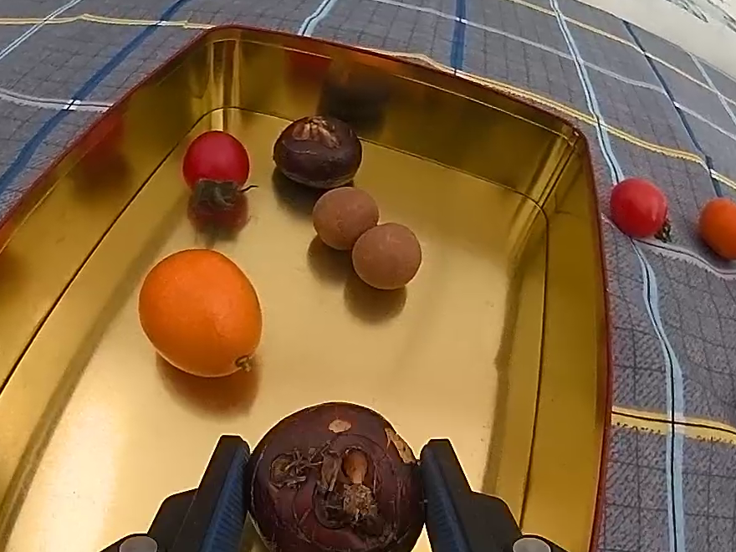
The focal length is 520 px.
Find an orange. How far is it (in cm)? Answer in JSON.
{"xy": [201, 312], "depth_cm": 14.1}
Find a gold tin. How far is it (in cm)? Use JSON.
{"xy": [574, 387], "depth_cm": 14.3}
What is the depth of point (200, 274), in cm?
14.5
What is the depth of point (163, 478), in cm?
14.5
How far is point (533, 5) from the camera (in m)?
0.423
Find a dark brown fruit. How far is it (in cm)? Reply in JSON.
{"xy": [337, 492], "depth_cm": 9.9}
